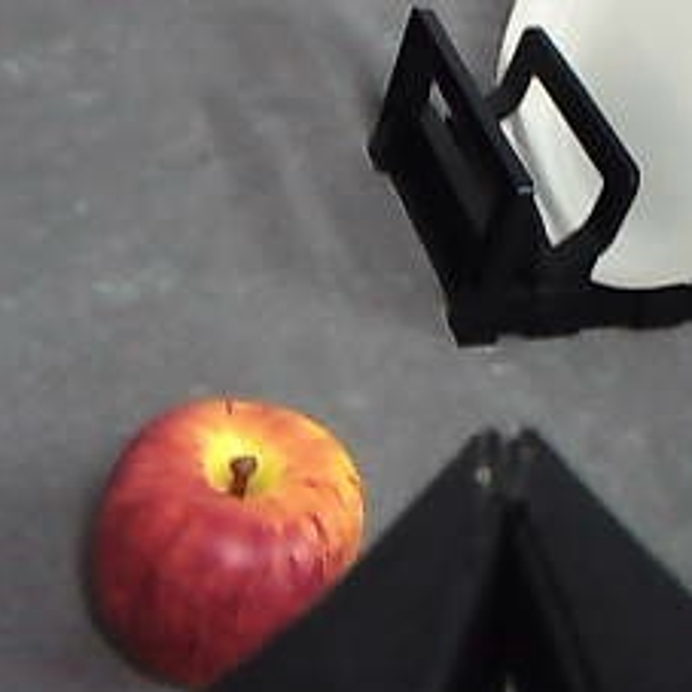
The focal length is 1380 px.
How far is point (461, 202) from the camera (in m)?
0.533
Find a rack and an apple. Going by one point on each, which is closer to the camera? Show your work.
Rack: at (443, 150), depth ≈ 55.4 cm
Apple: at (233, 507), depth ≈ 36.0 cm
Compare the depths: 36.0 < 55.4
Closer: apple
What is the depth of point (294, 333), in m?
0.506
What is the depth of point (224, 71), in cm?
61.9
